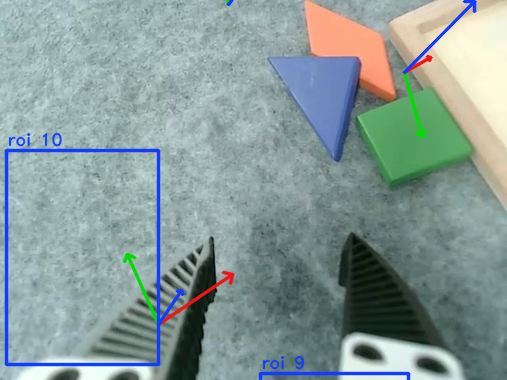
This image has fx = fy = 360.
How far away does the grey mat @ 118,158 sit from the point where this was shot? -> Approximately 19.3 cm.
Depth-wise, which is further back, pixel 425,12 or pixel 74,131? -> Pixel 74,131.
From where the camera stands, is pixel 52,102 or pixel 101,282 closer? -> Pixel 101,282.
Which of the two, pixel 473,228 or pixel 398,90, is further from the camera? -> Pixel 398,90.
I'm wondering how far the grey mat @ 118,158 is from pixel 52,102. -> Approximately 6.2 cm.
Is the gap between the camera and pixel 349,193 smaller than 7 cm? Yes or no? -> No.
